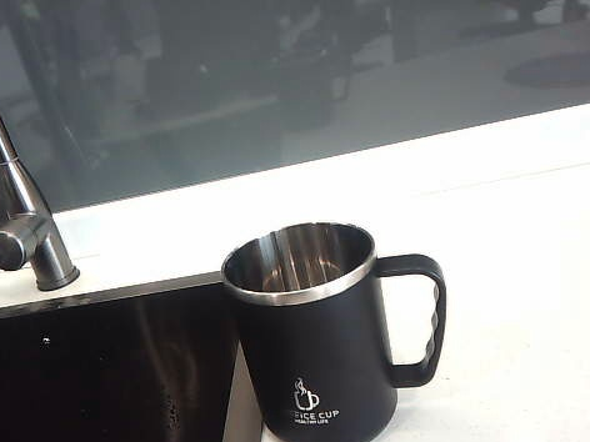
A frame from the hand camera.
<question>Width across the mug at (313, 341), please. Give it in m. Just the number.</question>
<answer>0.110</answer>
